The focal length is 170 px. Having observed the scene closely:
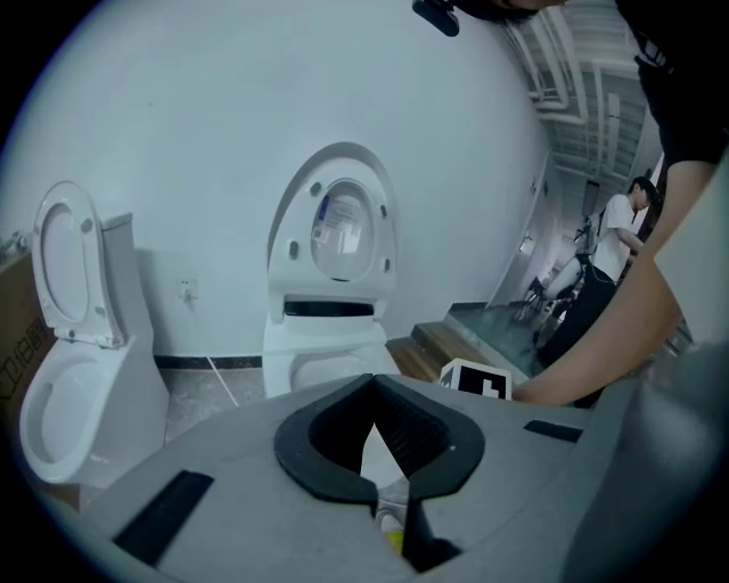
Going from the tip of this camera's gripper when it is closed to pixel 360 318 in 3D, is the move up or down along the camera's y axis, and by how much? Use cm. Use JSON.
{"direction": "down", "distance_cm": 4.1}

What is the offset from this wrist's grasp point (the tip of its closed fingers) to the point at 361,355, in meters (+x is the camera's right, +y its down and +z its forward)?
(-0.028, 0.185, 0.492)

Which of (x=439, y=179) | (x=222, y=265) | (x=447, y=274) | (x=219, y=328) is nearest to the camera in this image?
(x=222, y=265)

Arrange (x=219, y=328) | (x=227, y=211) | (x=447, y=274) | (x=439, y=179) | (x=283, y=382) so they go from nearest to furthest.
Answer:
(x=283, y=382)
(x=227, y=211)
(x=219, y=328)
(x=439, y=179)
(x=447, y=274)

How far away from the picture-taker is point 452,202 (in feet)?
2.740

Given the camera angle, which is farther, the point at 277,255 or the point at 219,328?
the point at 219,328

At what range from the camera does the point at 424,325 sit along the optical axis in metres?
1.264

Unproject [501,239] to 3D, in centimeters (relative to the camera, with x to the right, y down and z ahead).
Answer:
(122.4, -46.4, 129.6)

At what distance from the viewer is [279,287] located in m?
0.419

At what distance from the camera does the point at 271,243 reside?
390 mm

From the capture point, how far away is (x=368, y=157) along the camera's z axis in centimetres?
49.4

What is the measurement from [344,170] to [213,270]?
1.858 feet

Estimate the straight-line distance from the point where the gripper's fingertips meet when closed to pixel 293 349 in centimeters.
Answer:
42.4

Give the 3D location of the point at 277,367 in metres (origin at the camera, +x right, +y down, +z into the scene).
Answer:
(-0.240, 0.206, 0.408)

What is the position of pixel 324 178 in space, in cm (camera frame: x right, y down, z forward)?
(-12.4, -32.3, 43.4)

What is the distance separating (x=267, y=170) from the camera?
0.431 meters

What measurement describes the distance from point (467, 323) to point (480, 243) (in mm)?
664

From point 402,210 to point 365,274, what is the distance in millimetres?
402

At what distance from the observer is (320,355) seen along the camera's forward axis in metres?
0.577

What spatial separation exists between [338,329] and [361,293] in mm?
139

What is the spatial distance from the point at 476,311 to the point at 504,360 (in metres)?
0.734

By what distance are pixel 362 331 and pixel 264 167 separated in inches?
25.05

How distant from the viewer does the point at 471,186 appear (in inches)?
33.06

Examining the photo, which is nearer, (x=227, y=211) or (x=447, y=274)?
(x=227, y=211)

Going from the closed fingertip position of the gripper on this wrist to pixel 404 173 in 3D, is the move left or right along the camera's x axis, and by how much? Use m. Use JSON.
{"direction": "right", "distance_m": 0.153}

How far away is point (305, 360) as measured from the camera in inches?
21.96

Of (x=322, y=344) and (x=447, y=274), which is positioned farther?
(x=447, y=274)
